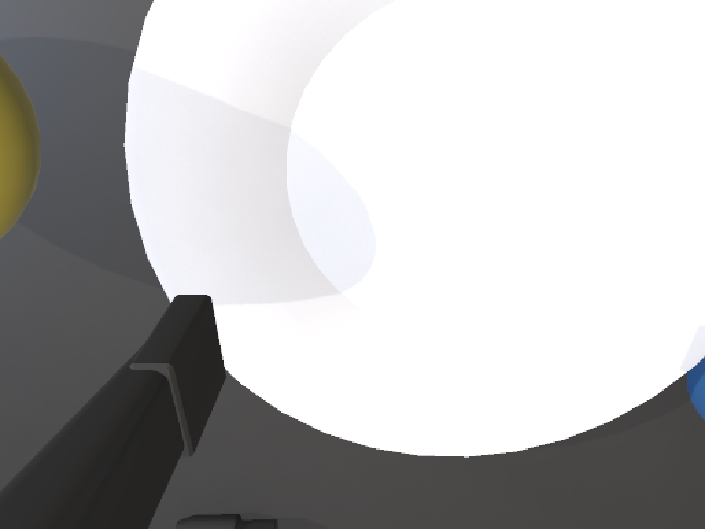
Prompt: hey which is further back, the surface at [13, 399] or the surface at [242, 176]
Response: The surface at [13, 399]

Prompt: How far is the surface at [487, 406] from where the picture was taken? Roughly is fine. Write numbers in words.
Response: Two hundred twenty-one millimetres

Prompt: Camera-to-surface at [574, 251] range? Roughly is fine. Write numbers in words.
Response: Two hundred two millimetres

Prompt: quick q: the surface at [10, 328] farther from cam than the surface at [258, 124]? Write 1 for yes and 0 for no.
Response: 1

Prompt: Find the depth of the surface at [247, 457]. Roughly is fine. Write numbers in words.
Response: Two hundred fifty millimetres

